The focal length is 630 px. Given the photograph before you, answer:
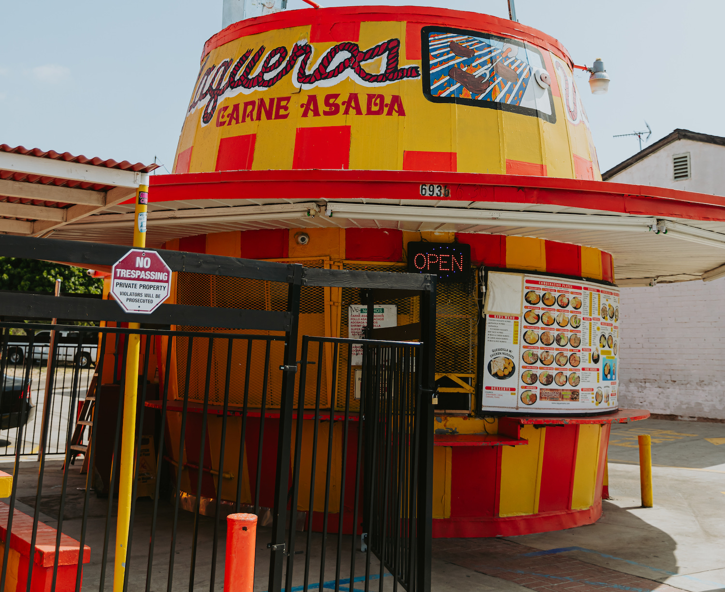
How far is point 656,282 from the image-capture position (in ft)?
38.2

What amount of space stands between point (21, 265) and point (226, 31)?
86.3 feet

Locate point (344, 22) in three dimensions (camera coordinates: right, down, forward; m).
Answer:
(-0.23, -3.44, 7.96)

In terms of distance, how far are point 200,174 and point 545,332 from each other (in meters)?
4.39

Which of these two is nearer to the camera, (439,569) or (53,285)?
(439,569)

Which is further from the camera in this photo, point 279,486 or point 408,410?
point 408,410

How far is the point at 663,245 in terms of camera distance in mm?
7855

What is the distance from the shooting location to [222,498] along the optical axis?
24.8 ft

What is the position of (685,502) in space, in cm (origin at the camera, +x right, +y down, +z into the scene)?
(474, 304, 927)

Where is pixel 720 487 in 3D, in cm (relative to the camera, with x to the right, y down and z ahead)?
(577, 310, 1020)

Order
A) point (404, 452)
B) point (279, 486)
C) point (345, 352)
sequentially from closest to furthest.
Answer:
point (279, 486), point (404, 452), point (345, 352)

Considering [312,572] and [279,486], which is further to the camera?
[312,572]

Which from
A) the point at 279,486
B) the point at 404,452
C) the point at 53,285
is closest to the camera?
the point at 279,486

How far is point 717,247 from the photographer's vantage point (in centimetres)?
778

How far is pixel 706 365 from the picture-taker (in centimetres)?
1761

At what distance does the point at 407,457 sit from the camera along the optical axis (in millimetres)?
4973

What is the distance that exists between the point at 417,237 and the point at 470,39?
8.89 ft

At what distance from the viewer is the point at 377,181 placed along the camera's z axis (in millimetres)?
5941

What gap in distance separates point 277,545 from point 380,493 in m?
1.75

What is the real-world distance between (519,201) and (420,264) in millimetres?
1531

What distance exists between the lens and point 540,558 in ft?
21.5

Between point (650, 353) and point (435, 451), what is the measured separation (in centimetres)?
1393

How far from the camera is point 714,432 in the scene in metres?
15.9
